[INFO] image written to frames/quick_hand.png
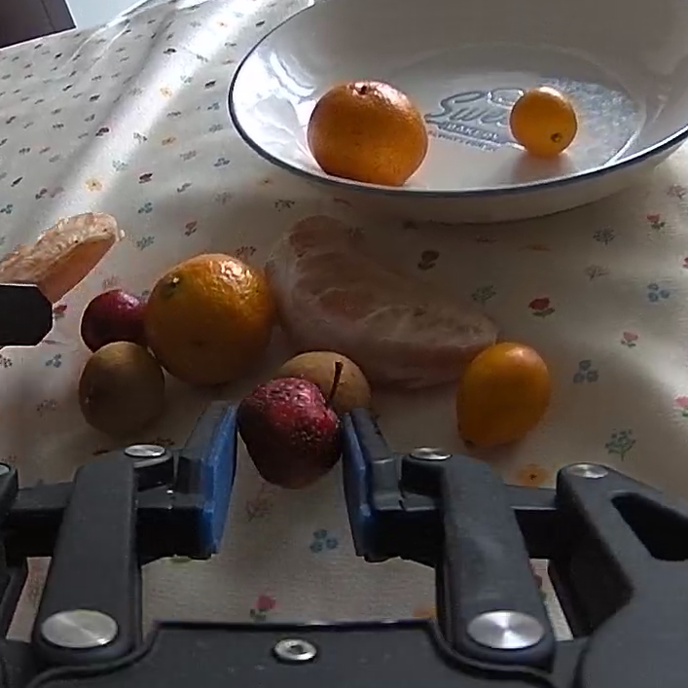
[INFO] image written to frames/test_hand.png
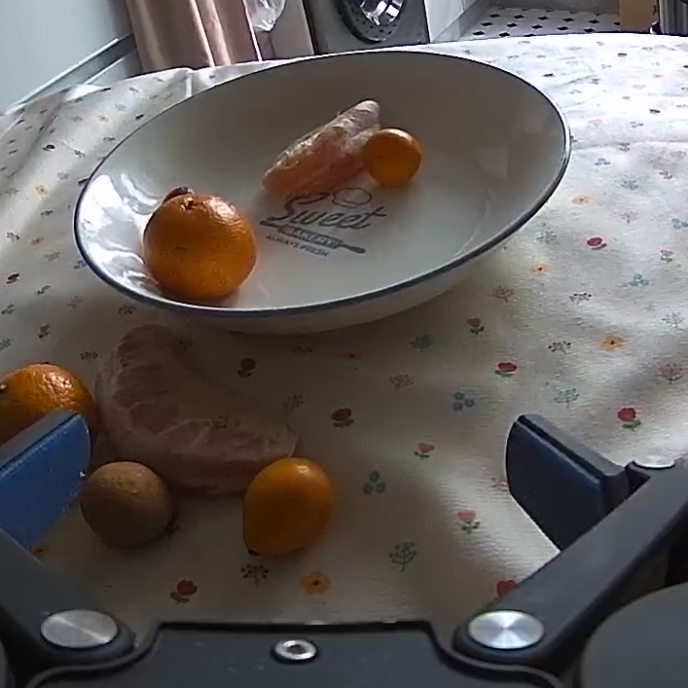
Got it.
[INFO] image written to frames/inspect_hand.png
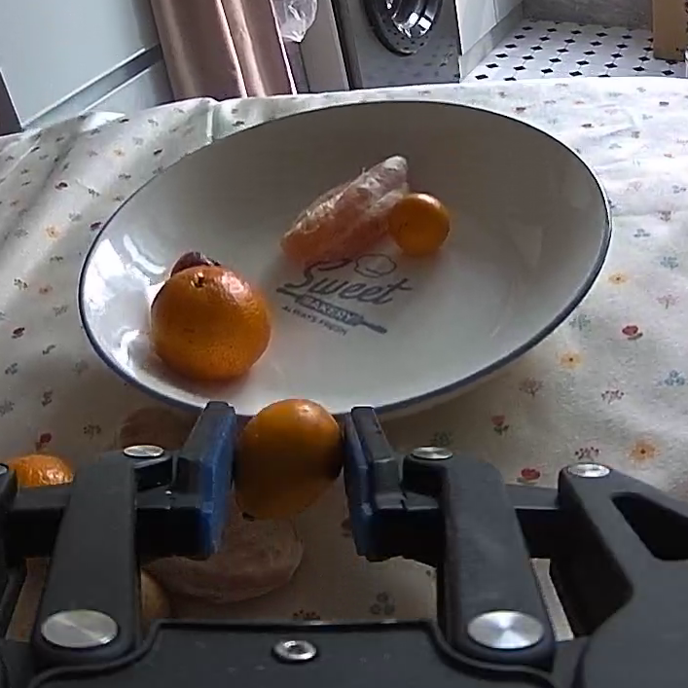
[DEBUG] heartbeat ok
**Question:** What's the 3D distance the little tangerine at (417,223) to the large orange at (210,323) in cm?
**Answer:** 10 cm

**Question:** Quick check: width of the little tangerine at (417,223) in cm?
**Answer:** 3 cm

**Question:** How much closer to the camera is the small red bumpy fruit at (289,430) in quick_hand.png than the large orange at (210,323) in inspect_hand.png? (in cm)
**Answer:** 12 cm

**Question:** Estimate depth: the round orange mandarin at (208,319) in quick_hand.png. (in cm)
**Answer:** 20 cm

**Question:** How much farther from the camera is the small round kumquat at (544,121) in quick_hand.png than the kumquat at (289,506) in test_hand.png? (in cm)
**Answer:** 7 cm

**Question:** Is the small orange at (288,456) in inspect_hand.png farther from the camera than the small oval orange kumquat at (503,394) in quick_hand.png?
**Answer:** no

